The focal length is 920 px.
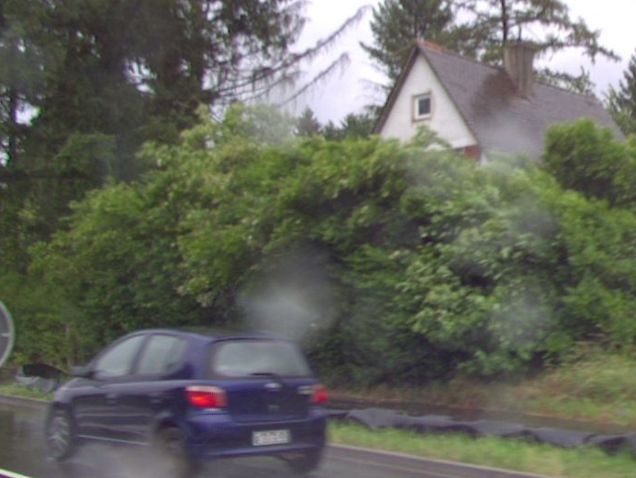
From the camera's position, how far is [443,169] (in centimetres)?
1519

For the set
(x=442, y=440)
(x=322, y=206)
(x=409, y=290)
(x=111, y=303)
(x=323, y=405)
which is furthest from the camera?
(x=111, y=303)

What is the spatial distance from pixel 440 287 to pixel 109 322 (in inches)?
451

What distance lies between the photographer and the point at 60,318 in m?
27.8

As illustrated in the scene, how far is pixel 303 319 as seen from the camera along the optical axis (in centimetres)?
1655

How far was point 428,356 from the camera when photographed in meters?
14.3

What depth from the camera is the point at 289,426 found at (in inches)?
311

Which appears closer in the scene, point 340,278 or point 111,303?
point 340,278

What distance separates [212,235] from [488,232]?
18.7 feet

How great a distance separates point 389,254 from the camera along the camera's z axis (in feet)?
49.0

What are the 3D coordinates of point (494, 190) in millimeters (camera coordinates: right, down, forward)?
(2992, -823, 15451)

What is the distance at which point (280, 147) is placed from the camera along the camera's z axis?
20.4 meters

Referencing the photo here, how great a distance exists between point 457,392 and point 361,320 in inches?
91.3

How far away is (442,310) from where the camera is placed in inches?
534

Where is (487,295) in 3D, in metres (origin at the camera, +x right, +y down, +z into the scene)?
(2.70, 0.87, 14.44)

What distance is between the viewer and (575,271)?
45.3 feet

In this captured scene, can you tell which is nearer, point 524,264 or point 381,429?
point 381,429

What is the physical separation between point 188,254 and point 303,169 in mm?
2476

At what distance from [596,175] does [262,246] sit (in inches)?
234

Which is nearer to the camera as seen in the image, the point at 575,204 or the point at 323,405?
the point at 323,405

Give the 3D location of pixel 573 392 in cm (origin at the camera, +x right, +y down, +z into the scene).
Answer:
(369, 218, 1290)

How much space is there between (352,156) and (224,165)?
3789 mm

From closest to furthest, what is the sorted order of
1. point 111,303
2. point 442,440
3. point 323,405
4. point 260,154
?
1. point 323,405
2. point 442,440
3. point 260,154
4. point 111,303
